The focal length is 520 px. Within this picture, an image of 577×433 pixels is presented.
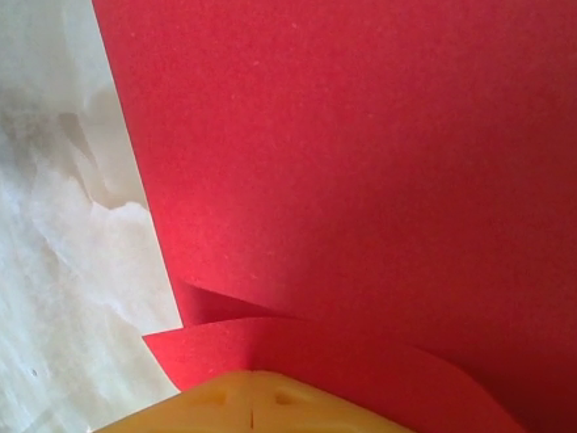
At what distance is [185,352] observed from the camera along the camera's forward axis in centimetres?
9.8

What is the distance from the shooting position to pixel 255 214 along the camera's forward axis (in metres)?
0.08

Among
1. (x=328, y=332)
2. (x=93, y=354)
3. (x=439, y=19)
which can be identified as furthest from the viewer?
(x=93, y=354)

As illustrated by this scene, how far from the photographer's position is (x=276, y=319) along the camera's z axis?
0.267ft

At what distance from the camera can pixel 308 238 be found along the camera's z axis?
0.238 feet

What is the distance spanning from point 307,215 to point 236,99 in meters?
0.02

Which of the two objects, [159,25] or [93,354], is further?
[93,354]

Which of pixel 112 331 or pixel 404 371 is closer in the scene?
pixel 404 371

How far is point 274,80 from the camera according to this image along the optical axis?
6.9 centimetres

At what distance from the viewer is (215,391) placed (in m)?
0.08

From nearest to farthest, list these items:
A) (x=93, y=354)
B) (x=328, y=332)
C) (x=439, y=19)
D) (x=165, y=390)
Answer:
(x=439, y=19)
(x=328, y=332)
(x=165, y=390)
(x=93, y=354)

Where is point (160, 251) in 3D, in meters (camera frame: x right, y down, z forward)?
(-0.025, 0.007, 0.100)

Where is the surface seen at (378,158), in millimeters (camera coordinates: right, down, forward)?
(10, -7, 61)

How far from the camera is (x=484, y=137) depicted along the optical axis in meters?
0.05

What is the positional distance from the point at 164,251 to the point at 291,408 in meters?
0.04

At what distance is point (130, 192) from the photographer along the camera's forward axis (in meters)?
0.10

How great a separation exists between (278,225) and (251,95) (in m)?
0.02

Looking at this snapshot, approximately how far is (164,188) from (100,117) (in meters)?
0.02

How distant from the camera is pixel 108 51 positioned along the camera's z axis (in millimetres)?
88

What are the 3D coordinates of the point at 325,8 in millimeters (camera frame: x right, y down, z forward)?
(4, -24, 60)

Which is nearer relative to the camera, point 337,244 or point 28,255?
point 337,244

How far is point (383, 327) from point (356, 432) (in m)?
0.01

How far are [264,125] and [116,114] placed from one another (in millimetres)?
38
